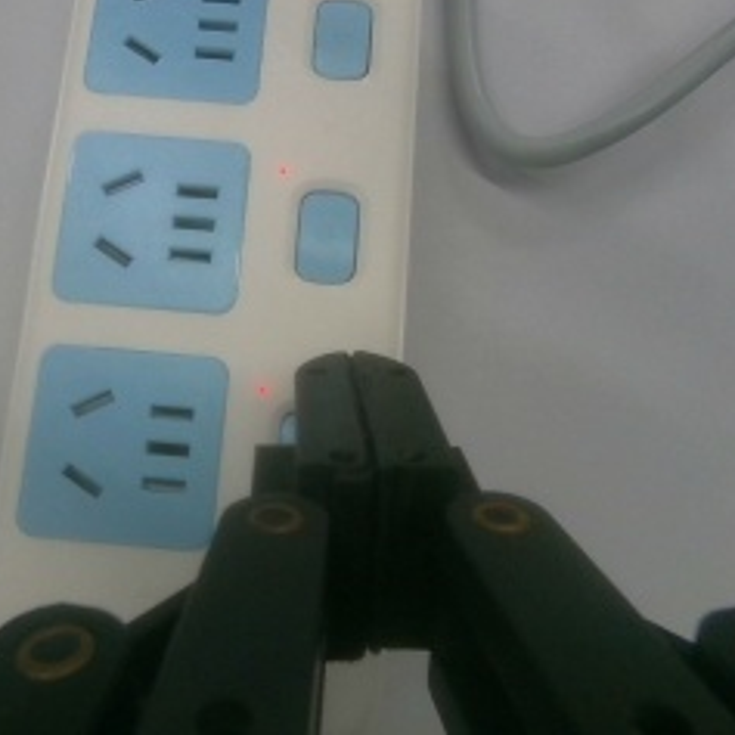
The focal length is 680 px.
For grasp planning: is the width of the blue switch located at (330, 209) less than 2.2cm?
=> yep
Using the wrist camera's axes, express the position of the blue switch located at (330, 209) relative to the power strip located at (224, 224) as left/right, up/down and forward/back distances. (Unit: centimeters) Positive means right and up and forward.
=> 2.0, 0.3, 0.1
